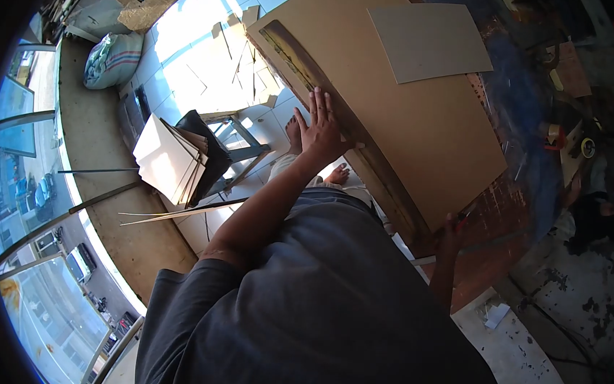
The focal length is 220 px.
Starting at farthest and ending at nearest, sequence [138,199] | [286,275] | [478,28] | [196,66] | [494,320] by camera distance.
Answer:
[138,199] → [196,66] → [494,320] → [478,28] → [286,275]

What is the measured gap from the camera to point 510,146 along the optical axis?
467 mm

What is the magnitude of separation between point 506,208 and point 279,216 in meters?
0.73

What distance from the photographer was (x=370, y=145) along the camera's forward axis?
1.733 ft

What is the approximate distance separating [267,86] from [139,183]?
129.1 centimetres

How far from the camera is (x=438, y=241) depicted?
53.8 centimetres

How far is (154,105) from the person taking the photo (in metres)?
1.51

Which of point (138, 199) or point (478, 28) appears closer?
point (478, 28)

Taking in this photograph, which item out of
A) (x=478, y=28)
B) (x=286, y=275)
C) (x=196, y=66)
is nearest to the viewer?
(x=286, y=275)

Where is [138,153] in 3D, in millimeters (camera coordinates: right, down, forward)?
(-831, -183, 846)

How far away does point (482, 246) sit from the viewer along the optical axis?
1.854 ft

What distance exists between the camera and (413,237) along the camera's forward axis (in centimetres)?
57.8

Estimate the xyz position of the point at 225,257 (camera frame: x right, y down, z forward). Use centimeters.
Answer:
(-12.4, 9.7, 30.7)

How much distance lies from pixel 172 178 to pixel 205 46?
1.14m

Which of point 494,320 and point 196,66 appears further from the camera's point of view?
point 196,66

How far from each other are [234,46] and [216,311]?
162.6 centimetres

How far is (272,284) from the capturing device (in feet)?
0.70

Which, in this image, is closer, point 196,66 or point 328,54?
point 328,54

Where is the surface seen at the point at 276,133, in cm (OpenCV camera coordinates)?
(-20.5, -38.4, 142.8)

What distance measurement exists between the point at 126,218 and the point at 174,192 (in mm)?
1224

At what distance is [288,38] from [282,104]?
938mm

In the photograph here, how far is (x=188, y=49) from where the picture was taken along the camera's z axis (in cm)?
129.6

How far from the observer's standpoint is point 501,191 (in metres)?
0.51
